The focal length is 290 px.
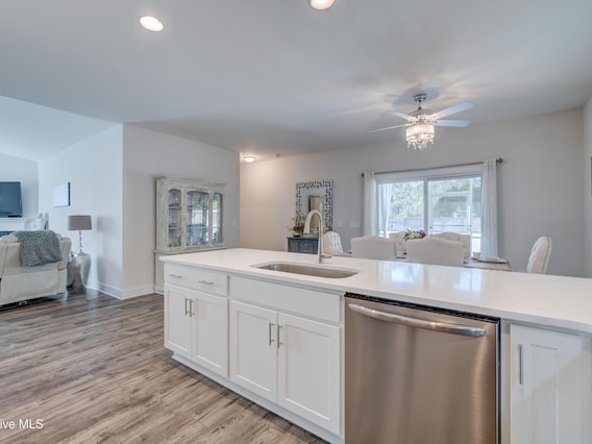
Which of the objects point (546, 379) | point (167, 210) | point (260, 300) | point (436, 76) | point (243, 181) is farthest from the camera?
point (243, 181)

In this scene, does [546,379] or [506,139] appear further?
[506,139]

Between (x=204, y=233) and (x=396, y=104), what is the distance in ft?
12.1

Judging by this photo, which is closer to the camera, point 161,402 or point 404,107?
point 161,402

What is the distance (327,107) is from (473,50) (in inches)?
64.7

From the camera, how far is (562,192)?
414 cm

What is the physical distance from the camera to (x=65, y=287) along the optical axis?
4318 millimetres

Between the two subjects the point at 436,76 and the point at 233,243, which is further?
the point at 233,243

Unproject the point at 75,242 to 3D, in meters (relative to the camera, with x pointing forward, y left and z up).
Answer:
(5.33, 4.16, -0.38)

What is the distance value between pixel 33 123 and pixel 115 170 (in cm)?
183

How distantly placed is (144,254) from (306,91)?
349cm

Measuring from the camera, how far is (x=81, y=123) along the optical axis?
4455 mm

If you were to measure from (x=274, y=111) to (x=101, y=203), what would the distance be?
328cm

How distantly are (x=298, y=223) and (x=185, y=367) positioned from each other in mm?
4093

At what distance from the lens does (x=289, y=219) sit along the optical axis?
667 centimetres

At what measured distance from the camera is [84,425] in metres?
1.70

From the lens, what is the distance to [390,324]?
1363 mm

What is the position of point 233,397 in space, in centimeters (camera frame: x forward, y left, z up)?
(202, 44, -123)

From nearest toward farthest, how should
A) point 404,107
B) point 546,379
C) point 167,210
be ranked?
point 546,379, point 404,107, point 167,210

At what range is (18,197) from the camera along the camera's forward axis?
7101mm

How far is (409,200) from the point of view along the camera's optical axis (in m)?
5.31

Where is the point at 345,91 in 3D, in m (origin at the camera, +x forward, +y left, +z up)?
(3.25, -0.54, 1.44)

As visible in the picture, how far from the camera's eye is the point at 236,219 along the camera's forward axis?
6.23 m
